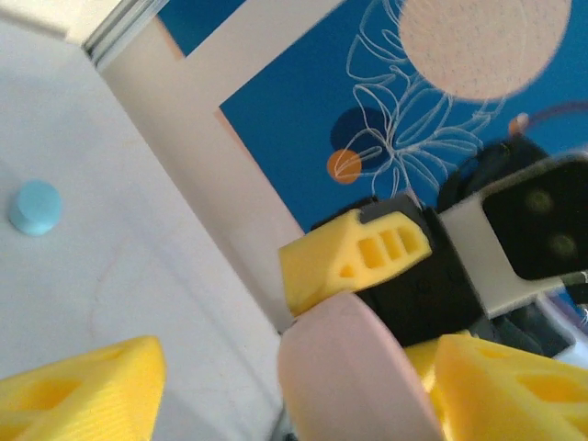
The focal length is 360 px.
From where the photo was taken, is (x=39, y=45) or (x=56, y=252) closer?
(x=56, y=252)

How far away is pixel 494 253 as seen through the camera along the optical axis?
0.504 feet

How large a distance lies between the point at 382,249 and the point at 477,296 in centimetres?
6.1

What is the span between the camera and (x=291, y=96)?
0.65m

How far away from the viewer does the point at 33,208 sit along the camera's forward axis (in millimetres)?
365

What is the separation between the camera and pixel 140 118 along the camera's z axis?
724 millimetres

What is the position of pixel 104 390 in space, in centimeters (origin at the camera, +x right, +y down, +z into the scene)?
(-3.6, 3.2, 6.8)

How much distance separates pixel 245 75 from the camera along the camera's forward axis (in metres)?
0.66

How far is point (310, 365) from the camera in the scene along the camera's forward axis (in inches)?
3.22

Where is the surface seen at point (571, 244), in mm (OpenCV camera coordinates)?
(101, 9, 130)

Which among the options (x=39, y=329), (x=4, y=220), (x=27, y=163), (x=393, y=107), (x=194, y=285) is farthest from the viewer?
(x=393, y=107)

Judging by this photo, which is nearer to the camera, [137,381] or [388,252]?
[137,381]

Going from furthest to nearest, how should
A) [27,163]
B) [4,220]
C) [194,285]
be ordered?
1. [194,285]
2. [27,163]
3. [4,220]

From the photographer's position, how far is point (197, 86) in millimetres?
684

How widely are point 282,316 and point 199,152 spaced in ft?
1.20

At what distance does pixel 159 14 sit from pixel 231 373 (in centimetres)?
64.6

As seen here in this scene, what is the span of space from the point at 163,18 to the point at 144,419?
75.5 cm

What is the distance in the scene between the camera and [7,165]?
39.4cm

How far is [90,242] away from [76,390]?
1.351ft

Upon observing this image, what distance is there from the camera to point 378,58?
60.0 centimetres

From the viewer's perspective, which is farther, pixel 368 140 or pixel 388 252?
pixel 368 140

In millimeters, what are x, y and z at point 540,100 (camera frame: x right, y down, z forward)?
(385, -187, 560)

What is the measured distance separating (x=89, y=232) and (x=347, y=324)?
0.44 meters
